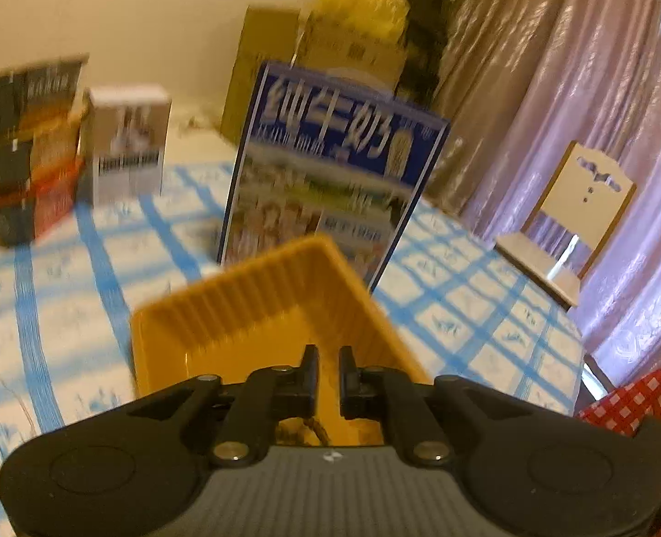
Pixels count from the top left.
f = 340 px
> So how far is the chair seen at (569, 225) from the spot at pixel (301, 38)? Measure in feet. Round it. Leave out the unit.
4
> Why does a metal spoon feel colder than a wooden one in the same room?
Metal conducts heat away from your hand faster than wood does.
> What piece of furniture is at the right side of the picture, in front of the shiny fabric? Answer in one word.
Chair
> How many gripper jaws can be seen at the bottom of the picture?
There are two gripper jaws.
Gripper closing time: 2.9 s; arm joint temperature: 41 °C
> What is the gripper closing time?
The gripper closing time is 2.9 s.
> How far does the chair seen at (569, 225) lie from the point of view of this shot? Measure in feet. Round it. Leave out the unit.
4
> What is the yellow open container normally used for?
Holding or storing things
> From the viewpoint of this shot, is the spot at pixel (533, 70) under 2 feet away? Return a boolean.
False
